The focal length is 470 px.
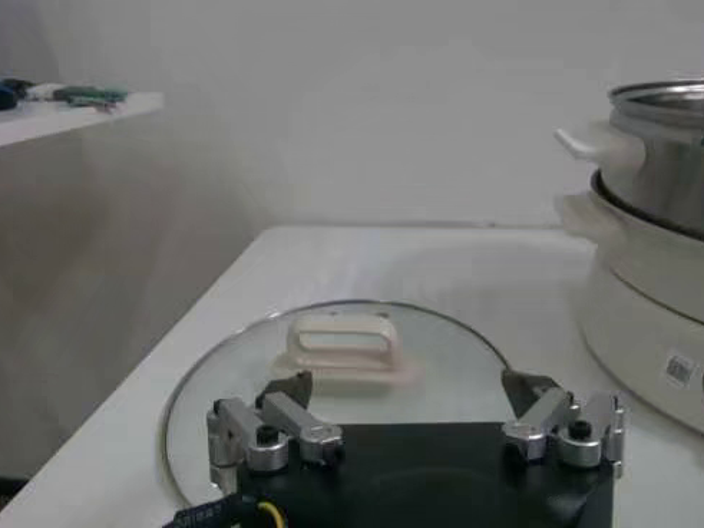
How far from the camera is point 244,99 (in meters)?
0.690

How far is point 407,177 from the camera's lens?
69.2cm

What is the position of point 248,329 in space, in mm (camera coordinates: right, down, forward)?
(-104, 66, 484)

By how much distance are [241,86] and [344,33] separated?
0.546 ft

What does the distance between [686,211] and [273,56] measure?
55.4 cm

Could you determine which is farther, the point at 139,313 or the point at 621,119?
the point at 139,313

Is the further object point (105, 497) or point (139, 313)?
point (139, 313)

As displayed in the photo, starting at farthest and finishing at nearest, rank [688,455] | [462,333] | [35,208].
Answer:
[35,208] > [462,333] > [688,455]

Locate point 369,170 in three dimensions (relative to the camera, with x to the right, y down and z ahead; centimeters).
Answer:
(2.6, -13.8, 69.9)

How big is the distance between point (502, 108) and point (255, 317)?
0.422 metres

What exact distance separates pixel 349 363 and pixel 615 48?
52.0 cm

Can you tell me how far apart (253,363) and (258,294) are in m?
0.135

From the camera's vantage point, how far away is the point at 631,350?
34.1 centimetres

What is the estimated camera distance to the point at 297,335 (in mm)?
364

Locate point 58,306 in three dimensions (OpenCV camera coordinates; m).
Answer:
(-0.552, 0.080, 0.920)

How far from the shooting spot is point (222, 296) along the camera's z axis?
0.556m

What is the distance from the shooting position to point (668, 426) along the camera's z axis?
1.080 feet

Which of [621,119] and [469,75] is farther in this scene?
[469,75]

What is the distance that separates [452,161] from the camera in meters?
0.668

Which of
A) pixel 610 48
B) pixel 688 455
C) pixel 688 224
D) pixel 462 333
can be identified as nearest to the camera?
pixel 688 224

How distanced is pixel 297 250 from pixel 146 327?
41.7 centimetres

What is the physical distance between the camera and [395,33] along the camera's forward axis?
24.11 inches

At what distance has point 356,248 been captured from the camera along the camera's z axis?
0.654 m
